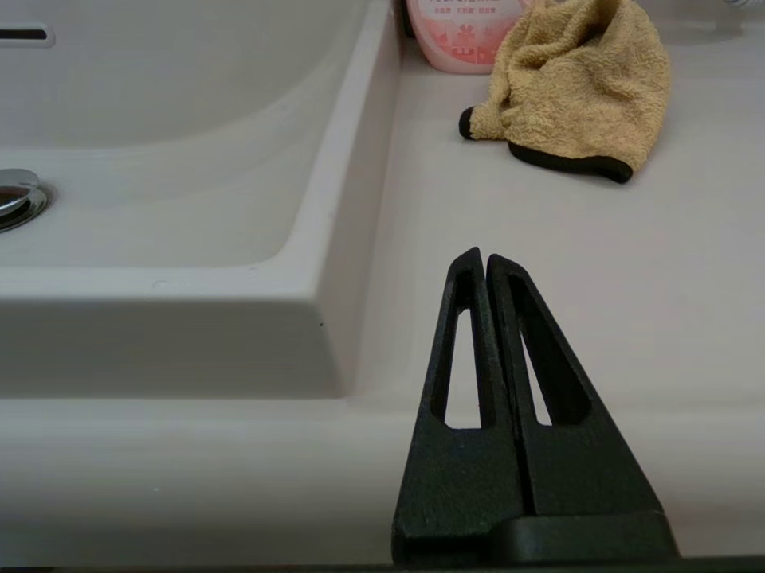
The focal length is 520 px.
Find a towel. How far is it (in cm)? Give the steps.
Pixel: (579, 82)
Opposite edges: (495, 60), (666, 103)
Size in the image = sqrt((666 - 495)^2 + (103 - 60)^2) = 176 px
Real size ≈ 11.8 cm
Depth = focal length * real size / size in the image = 520 * 11.8 / 176 = 34.9 cm
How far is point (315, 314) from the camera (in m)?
0.172
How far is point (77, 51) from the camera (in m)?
0.406
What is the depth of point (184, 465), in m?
0.183
